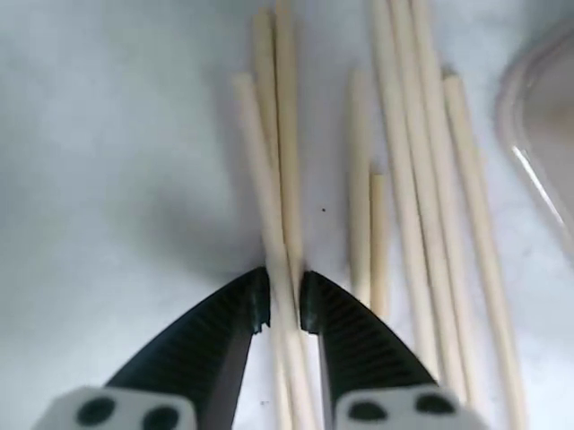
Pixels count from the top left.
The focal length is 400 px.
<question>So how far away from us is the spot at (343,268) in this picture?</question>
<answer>14.7 centimeters</answer>
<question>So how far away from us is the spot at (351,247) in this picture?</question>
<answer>14.4 centimeters</answer>
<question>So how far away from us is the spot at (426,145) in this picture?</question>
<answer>13.6 centimeters</answer>
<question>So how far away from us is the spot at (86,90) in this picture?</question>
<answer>12.1 centimeters</answer>
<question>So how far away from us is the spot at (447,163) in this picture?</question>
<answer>13.7 centimeters</answer>
